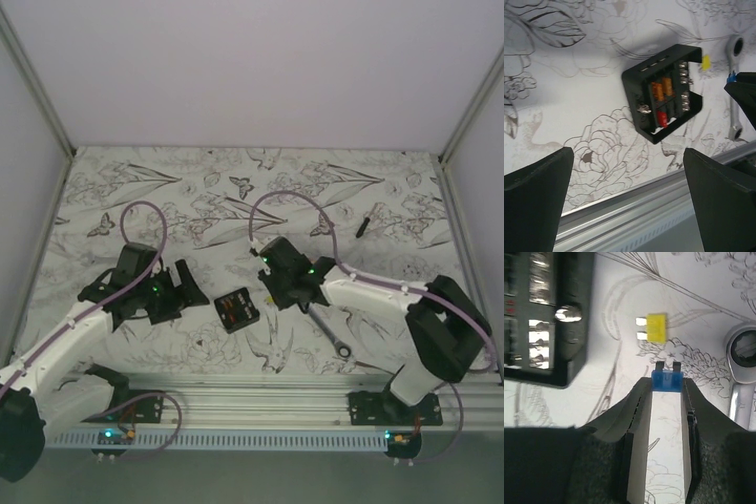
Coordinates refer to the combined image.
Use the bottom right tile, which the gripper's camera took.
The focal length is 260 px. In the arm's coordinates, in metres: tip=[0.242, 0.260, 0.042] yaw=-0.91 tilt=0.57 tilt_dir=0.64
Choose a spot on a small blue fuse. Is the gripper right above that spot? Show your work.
Small blue fuse: pixel (667, 379)
Where the gripper would land: (659, 384)
Offset right in the picture ≈ 0.004 m
Offset up in the picture ≈ 0.004 m
Picture right, in the arm's axes = (cos(yaw), sin(yaw)) = (cos(-0.91), sin(-0.91)) = (0.614, -0.790)
Picture up, in the arm's axes = (-sin(yaw), cos(yaw)) = (0.790, 0.614)
Move = offset right × picture right + offset up × picture up = 0.004 × (0.614, -0.790) + 0.004 × (0.790, 0.614) = (0.006, -0.001) m
Goal = tip + move = (0.242, 0.260) + (0.006, -0.001) = (0.248, 0.259) m
Distance to move = √(0.006² + (-0.001)²) = 0.006 m
Lined up (within 0.02 m)? 0.006 < 0.02, so yes
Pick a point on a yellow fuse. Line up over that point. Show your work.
Yellow fuse: pixel (654, 327)
Where the gripper would land: (659, 384)
Offset right in the picture ≈ -0.004 m
Offset up in the picture ≈ 0.026 m
Picture right, in the arm's axes = (cos(yaw), sin(yaw)) = (cos(-0.91), sin(-0.91)) = (0.614, -0.790)
Picture up, in the arm's axes = (-sin(yaw), cos(yaw)) = (0.790, 0.614)
Move = offset right × picture right + offset up × picture up = -0.004 × (0.614, -0.790) + 0.026 × (0.790, 0.614) = (0.018, 0.019) m
Goal = tip + move = (0.242, 0.260) + (0.018, 0.019) = (0.260, 0.279) m
Distance to move = √(0.018² + 0.019²) = 0.026 m
Lined up to begin with (within 0.02 m)? 0.026 ≥ 0.02, so no
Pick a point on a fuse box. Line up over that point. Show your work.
Fuse box: pixel (517, 302)
Where the gripper would land: (659, 384)
Offset right in the picture ≈ -0.080 m
Offset up in the picture ≈ 0.046 m
Picture right, in the arm's axes = (cos(yaw), sin(yaw)) = (cos(-0.91), sin(-0.91)) = (0.614, -0.790)
Picture up, in the arm's axes = (-sin(yaw), cos(yaw)) = (0.790, 0.614)
Move = offset right × picture right + offset up × picture up = -0.080 × (0.614, -0.790) + 0.046 × (0.790, 0.614) = (-0.013, 0.091) m
Goal = tip + move = (0.242, 0.260) + (-0.013, 0.091) = (0.229, 0.351) m
Distance to move = √((-0.013)² + 0.091²) = 0.092 m
Lined up to begin with (within 0.02 m)? 0.092 ≥ 0.02, so no
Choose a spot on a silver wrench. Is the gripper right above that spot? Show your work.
Silver wrench: pixel (749, 348)
Where the gripper would land: (659, 384)
Offset right in the picture ≈ 0.062 m
Offset up in the picture ≈ 0.011 m
Picture right, in the arm's axes = (cos(yaw), sin(yaw)) = (cos(-0.91), sin(-0.91)) = (0.614, -0.790)
Picture up, in the arm's axes = (-sin(yaw), cos(yaw)) = (0.790, 0.614)
Move = offset right × picture right + offset up × picture up = 0.062 × (0.614, -0.790) + 0.011 × (0.790, 0.614) = (0.047, -0.042) m
Goal = tip + move = (0.242, 0.260) + (0.047, -0.042) = (0.289, 0.218) m
Distance to move = √(0.047² + (-0.042)²) = 0.063 m
Lined up (within 0.02 m)? 0.063 ≥ 0.02, so no
